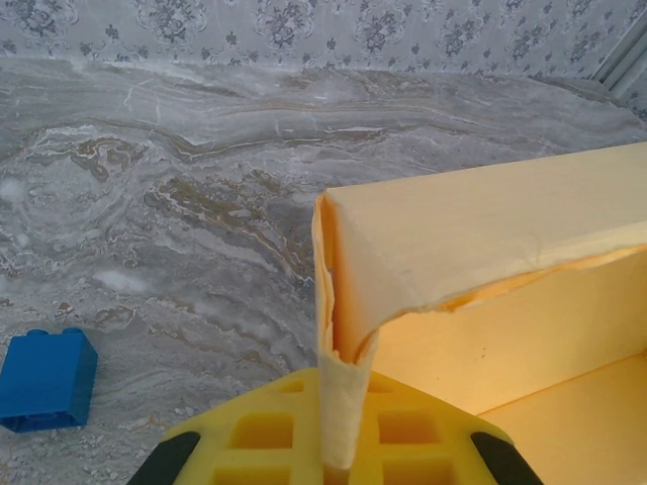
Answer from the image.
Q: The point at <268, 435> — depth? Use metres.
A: 0.072 m.
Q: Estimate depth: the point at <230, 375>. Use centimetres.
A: 23.6 cm.
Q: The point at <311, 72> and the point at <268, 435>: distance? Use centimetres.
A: 44.1 cm.
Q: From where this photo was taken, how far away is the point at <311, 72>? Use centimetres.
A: 44.9 cm.
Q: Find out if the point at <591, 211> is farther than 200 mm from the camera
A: No.
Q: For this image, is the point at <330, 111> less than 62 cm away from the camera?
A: Yes.
